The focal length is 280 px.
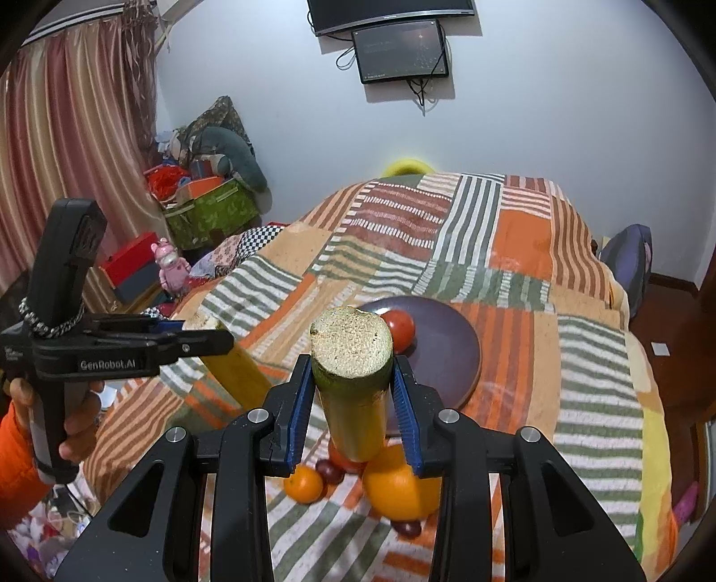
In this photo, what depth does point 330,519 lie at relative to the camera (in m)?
0.17

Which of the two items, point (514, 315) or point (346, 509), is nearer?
point (346, 509)

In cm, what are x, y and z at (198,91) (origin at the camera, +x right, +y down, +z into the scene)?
(-99.2, -135.1, 123.6)

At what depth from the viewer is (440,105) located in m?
0.97

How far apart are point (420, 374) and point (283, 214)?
160.8 cm

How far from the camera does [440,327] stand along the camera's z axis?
320 mm

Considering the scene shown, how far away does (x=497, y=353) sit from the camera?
0.28 meters

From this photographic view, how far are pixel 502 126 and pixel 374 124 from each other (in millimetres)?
602

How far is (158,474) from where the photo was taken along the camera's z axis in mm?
51

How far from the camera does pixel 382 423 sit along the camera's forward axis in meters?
0.13

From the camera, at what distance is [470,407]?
236 mm

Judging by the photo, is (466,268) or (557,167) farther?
(557,167)

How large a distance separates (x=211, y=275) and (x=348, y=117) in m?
0.97

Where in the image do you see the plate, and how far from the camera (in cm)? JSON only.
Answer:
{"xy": [453, 353], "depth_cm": 28.7}

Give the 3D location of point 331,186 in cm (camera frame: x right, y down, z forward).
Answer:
(-10.1, -60.9, 145.1)

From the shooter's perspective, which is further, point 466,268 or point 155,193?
point 155,193

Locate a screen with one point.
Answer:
(402,49)

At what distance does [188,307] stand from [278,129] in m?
1.30

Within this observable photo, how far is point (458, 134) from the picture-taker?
103.1 centimetres
